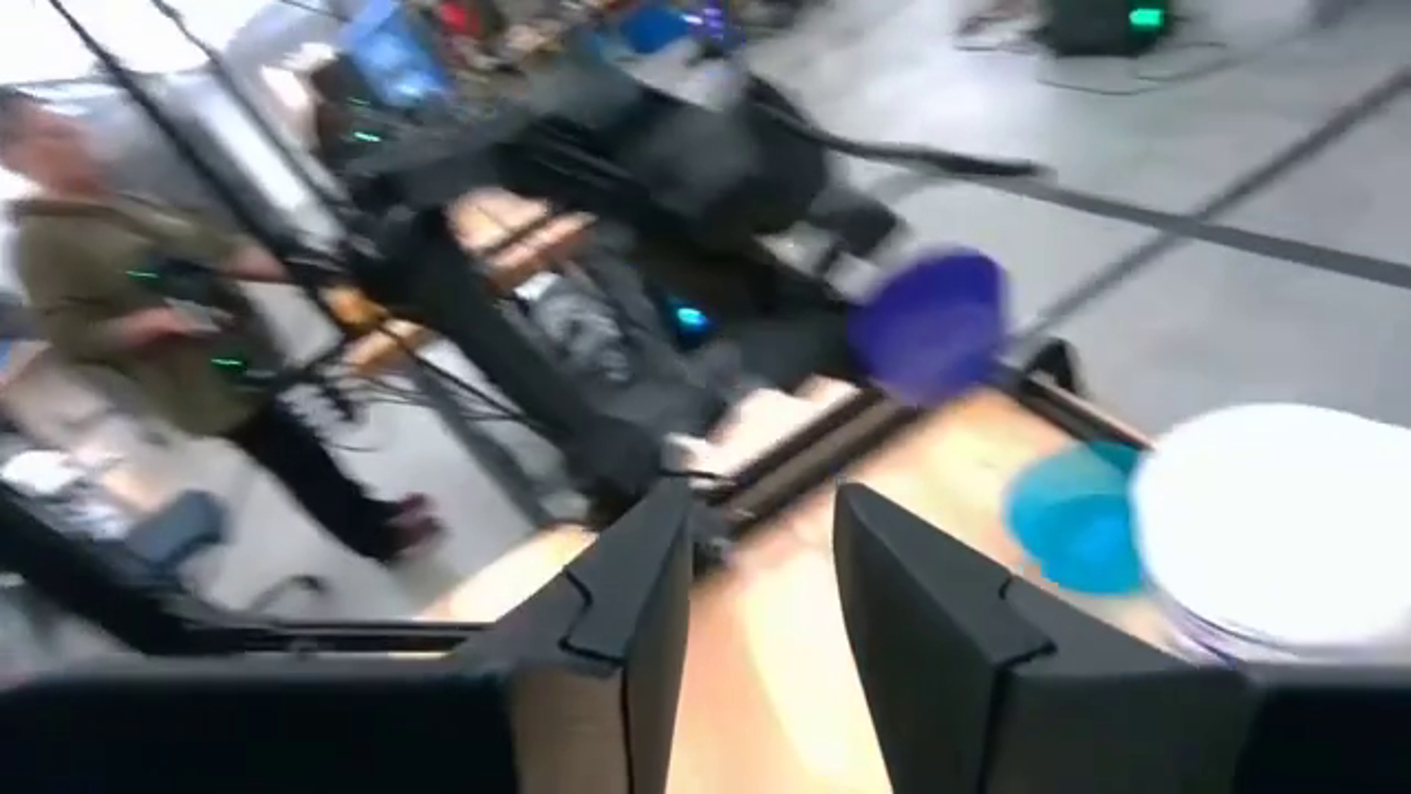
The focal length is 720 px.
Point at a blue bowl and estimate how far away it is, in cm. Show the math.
Pixel: (1065, 499)
Endpoints: (1071, 451), (1076, 590)
Span in the image = sqrt((1076 - 1071)^2 + (590 - 451)^2) = 139 px
True span ≈ 10.9 cm
Depth = focal length * true span / span in the image = 720 * 10.9 / 139 = 56.5 cm
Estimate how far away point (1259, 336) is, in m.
1.641
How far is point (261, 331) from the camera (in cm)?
189.6
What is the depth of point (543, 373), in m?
0.605
